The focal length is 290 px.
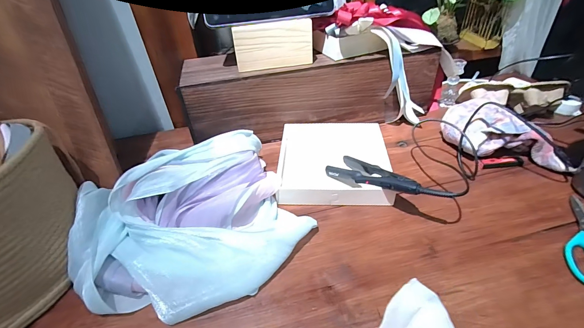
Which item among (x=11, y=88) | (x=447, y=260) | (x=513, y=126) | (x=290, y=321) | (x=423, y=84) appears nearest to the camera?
(x=290, y=321)

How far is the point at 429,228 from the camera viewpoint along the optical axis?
45.7 cm

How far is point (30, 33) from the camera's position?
435 mm

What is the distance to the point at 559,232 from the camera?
0.441m

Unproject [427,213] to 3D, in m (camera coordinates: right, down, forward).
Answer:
(0.227, 0.083, 0.489)

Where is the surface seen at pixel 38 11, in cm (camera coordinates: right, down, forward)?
(-37.0, -22.3, 42.5)

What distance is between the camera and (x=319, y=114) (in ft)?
2.151

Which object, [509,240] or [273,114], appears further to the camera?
[273,114]

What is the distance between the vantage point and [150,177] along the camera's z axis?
18.54 inches

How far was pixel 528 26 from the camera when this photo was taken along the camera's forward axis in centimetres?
81.9

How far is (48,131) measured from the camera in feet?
1.468

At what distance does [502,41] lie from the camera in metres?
0.858

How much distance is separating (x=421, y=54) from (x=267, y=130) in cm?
37.5

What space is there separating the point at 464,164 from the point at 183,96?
56.9 centimetres

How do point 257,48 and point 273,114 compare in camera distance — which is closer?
point 257,48

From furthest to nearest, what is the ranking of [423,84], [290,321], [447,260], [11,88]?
1. [423,84]
2. [11,88]
3. [447,260]
4. [290,321]

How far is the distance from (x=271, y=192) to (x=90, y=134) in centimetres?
33.0

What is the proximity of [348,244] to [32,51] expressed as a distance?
0.566 metres

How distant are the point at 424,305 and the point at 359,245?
0.281 meters

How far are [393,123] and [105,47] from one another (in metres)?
0.715

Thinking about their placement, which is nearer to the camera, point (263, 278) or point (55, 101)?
point (263, 278)

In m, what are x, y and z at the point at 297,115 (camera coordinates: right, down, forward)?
(0.013, -0.107, 0.645)

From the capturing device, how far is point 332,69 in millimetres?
605
